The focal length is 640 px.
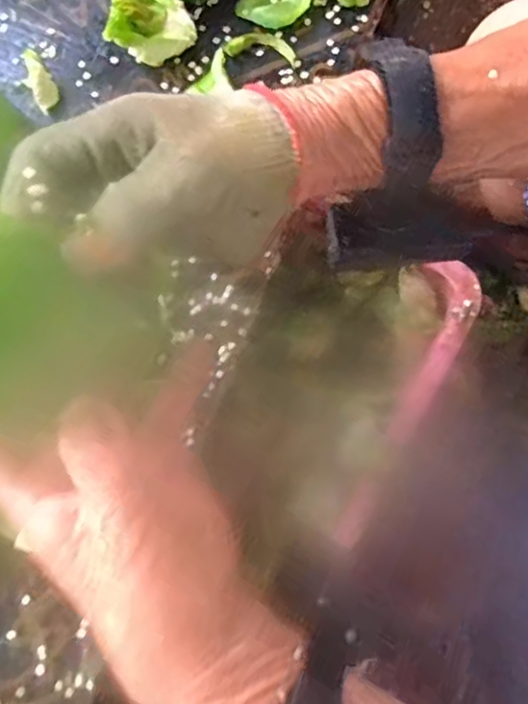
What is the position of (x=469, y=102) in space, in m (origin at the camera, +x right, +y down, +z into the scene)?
(0.092, -0.112, 0.261)

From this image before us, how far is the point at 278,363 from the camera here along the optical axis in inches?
19.65

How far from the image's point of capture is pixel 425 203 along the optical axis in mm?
301

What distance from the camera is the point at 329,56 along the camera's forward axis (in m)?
0.409

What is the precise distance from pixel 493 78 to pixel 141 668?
271 mm

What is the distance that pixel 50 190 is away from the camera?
9.41 inches

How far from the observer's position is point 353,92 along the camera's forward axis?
25.3 centimetres

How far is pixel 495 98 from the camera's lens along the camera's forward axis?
0.259 metres

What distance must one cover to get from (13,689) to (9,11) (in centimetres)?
41.6

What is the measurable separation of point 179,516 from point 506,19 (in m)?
0.330

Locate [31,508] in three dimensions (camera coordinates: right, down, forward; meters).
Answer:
(-0.084, 0.053, 0.265)

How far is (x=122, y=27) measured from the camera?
38.0 centimetres

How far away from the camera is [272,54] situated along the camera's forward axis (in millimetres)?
411

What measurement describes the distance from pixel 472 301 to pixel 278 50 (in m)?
0.234

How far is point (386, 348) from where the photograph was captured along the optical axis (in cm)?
48.4

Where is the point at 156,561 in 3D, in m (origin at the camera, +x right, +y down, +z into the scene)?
(-0.036, 0.069, 0.250)
